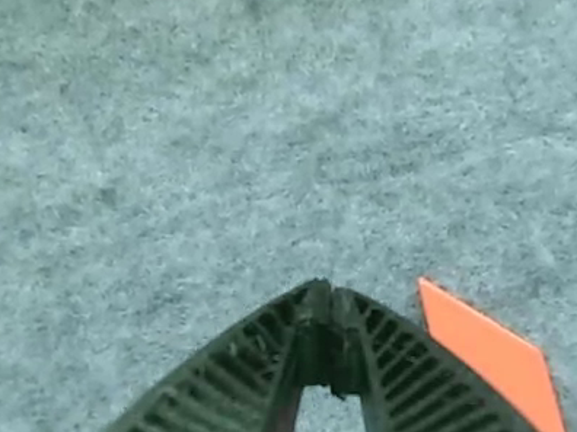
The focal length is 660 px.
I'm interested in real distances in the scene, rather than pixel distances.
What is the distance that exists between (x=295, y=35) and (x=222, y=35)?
0.86 inches

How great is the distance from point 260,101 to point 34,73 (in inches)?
2.74

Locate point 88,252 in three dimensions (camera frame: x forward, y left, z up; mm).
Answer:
(191, 54, -10)

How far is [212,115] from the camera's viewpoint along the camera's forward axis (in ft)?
0.631

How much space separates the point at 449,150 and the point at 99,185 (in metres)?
0.099

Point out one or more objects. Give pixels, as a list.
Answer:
- orange parallelogram (494,367)

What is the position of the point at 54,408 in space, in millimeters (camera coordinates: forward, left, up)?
(183, 59, -49)

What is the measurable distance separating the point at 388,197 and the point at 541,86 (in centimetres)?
5.4

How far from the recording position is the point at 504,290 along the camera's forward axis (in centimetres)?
16.6

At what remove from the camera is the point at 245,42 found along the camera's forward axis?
195 mm

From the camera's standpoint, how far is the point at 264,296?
17.8 centimetres

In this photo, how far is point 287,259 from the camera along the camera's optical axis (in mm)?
179

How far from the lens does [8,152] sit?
20.3cm

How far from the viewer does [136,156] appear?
0.194 metres

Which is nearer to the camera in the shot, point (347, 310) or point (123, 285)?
point (347, 310)

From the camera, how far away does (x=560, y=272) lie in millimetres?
164

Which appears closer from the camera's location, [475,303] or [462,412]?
[462,412]

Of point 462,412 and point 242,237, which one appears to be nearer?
point 462,412
